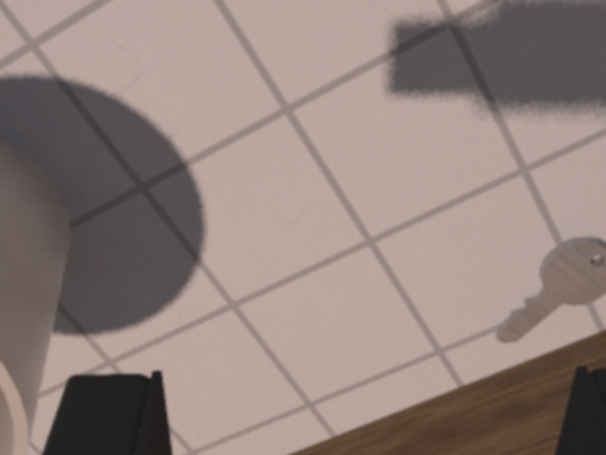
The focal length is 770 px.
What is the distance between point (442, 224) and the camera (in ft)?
0.743

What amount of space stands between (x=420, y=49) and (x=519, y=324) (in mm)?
95

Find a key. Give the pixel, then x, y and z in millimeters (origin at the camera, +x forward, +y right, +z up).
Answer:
(564, 283), at (232, 79, -17)

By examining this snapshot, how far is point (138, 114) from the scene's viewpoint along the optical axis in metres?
0.210

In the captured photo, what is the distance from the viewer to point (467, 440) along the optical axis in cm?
65.8

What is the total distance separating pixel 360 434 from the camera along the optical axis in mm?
731

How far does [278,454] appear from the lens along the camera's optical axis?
27.8 centimetres

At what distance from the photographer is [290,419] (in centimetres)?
26.9

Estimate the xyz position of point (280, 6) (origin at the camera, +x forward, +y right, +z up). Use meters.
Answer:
(0.194, -0.006, 0.056)

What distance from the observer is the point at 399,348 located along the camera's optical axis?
25.1 centimetres

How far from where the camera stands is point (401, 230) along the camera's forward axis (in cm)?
22.8

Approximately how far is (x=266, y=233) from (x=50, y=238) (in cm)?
6.1

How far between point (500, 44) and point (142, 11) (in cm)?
9.2

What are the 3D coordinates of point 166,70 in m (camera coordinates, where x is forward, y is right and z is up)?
(0.203, -0.036, 0.042)
